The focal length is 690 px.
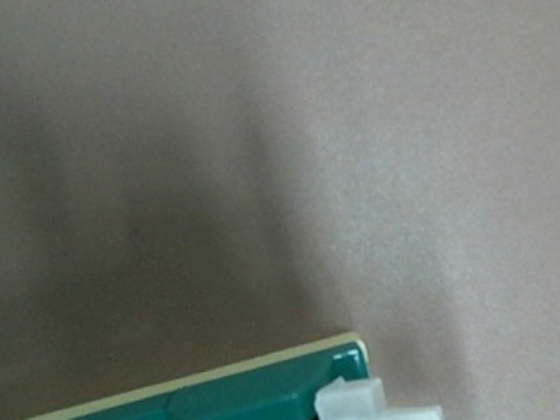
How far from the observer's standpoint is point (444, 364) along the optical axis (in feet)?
0.666

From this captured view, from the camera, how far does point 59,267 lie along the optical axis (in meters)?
0.201

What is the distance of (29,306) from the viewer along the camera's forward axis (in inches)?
7.92

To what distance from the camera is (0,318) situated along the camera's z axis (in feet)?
0.660

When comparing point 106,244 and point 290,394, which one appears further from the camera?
point 106,244

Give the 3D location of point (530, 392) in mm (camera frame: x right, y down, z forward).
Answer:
(78, 57, 203)

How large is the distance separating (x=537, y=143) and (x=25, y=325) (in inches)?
6.27

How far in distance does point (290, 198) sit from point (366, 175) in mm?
24

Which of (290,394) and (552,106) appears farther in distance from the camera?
(552,106)

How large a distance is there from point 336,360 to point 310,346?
0.071 ft

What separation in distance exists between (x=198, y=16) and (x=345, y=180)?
0.208 ft

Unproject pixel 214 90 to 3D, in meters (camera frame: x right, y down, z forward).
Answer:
(-0.018, -0.034, 0.202)

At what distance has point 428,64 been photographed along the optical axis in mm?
202

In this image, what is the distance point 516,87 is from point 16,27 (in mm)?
146

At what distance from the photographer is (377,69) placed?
0.202m

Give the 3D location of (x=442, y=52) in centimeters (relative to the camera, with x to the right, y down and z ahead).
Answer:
(4.9, -4.8, 20.2)

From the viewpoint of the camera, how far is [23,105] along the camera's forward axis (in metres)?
0.201

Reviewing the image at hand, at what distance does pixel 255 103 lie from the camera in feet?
0.663

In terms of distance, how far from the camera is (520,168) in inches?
7.99

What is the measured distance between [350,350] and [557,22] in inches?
4.66
